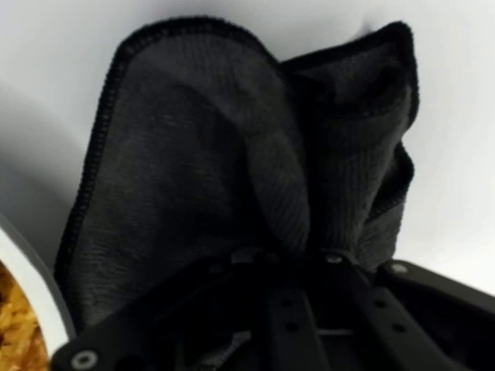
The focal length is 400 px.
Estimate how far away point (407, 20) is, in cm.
17.5
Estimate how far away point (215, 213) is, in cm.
14.1
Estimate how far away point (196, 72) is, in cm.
12.4
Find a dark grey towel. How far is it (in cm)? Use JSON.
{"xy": [246, 156], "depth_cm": 13.3}
